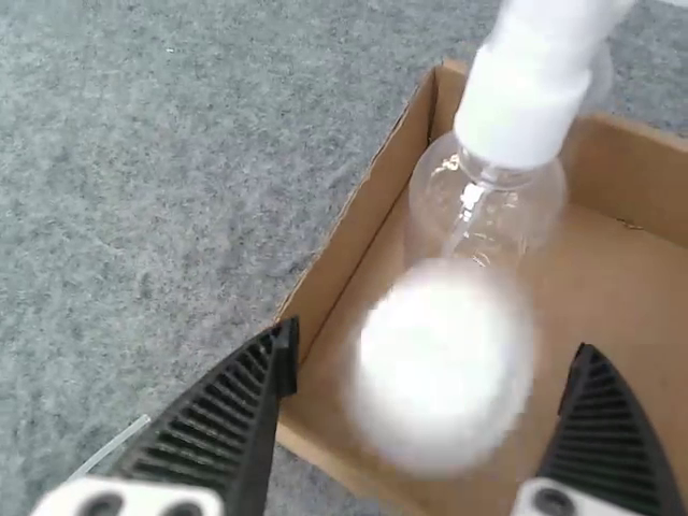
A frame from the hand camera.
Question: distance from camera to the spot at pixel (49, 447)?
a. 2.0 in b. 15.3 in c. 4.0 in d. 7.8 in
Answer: d

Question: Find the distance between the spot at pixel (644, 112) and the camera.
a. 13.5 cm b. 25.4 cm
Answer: b

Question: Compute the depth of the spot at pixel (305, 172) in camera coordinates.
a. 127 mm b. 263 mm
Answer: b

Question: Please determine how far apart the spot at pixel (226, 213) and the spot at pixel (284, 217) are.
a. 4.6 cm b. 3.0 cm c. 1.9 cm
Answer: b

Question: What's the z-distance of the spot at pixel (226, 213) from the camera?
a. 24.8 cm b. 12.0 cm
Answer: a

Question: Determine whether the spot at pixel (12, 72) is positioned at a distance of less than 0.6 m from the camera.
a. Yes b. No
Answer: a

